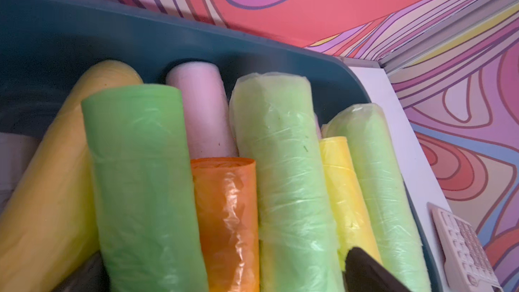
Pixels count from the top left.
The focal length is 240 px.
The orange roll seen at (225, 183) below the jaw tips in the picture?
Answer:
no
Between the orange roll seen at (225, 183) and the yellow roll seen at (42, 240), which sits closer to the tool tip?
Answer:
the orange roll
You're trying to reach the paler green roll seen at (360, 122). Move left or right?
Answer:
right
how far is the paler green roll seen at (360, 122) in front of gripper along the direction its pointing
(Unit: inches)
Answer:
4.9 inches
